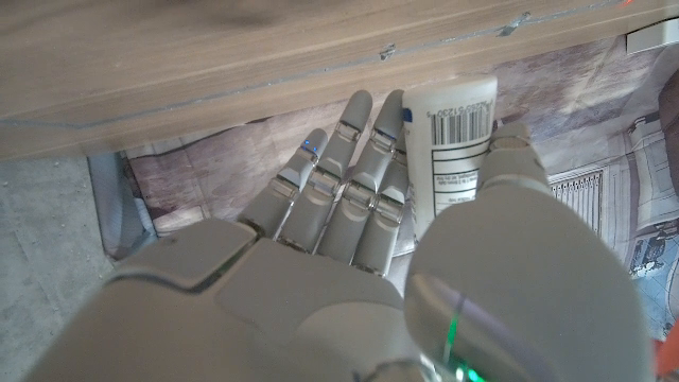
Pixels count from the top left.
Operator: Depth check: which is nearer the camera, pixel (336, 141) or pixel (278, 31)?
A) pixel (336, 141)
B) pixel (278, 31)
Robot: A) pixel (336, 141)
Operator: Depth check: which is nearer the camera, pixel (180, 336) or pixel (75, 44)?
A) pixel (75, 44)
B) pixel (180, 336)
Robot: B) pixel (180, 336)
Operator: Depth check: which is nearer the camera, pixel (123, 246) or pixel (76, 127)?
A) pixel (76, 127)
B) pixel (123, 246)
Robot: A) pixel (76, 127)
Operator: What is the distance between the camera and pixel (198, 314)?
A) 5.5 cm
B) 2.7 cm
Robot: A) 5.5 cm
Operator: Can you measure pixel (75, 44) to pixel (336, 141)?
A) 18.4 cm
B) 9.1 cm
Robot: A) 18.4 cm
